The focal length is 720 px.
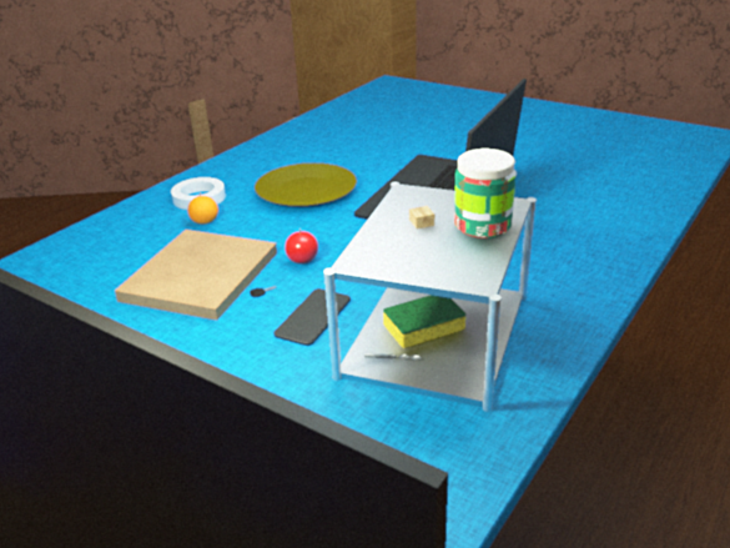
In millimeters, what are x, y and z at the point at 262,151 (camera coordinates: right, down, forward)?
(-260, -310, 1843)

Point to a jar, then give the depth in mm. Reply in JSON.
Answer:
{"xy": [484, 192], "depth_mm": 994}

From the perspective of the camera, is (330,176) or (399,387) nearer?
(399,387)

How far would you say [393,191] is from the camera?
1.18 m

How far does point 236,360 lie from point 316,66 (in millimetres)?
1804

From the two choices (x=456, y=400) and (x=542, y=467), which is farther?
(x=542, y=467)

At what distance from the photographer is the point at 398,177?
164.5 centimetres

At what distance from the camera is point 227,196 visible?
1.62 metres

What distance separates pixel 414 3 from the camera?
2.50 m

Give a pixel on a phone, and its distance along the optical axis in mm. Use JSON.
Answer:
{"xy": [310, 318], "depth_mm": 1189}

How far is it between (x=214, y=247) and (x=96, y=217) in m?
0.35

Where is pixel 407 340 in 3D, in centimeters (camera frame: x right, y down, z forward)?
(6.5, 10.1, 110.0)

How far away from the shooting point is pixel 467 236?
1043mm

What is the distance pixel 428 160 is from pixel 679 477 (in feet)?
3.93

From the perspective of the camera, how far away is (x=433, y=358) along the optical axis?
108.2cm

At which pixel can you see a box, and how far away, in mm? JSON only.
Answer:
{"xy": [197, 274], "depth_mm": 1293}

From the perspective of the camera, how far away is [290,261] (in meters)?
1.37

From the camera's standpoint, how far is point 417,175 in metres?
1.65

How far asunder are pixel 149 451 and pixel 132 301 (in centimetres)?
41.8

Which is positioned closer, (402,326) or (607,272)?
(402,326)
